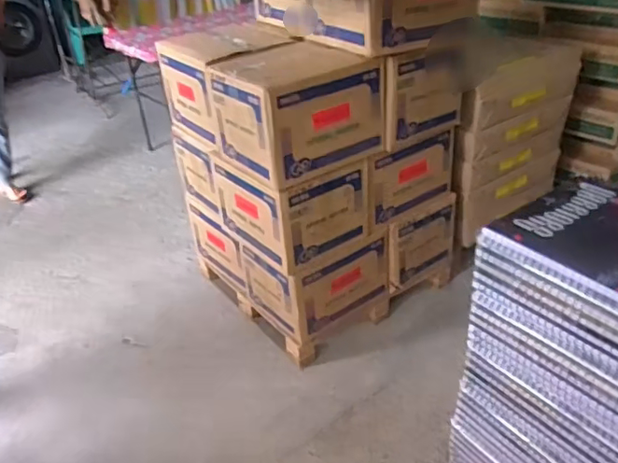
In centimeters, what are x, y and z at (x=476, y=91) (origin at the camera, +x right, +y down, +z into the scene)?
(61.1, -50.9, 206.8)

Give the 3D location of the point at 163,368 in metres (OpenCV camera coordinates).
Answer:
(-0.543, 0.512, 2.120)

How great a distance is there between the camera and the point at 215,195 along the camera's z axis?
2.09 metres

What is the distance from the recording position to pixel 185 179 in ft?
7.72

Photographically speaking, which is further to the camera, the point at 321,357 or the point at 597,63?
the point at 597,63

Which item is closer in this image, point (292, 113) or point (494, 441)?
point (494, 441)

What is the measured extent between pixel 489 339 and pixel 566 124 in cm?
242.0

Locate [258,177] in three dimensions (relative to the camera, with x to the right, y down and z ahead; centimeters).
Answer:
(-15.7, -16.5, 174.3)

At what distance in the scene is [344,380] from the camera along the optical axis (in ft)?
6.50

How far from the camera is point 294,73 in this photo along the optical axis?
5.032ft

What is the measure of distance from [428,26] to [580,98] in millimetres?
1206

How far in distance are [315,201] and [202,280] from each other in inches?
40.83

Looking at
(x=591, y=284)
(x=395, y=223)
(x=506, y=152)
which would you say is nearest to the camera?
(x=591, y=284)

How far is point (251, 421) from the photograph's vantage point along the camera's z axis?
6.243 feet

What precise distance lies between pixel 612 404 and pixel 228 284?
2.05 meters

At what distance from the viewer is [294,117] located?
1.58 m

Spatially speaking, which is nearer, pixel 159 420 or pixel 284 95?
pixel 284 95

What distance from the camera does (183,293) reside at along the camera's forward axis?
2577mm

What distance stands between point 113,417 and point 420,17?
1692mm

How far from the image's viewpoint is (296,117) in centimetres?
158.3

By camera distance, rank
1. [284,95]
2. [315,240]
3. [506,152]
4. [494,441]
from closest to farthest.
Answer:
[494,441]
[284,95]
[315,240]
[506,152]

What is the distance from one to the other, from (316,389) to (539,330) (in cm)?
158.3

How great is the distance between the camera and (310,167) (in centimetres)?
170.4
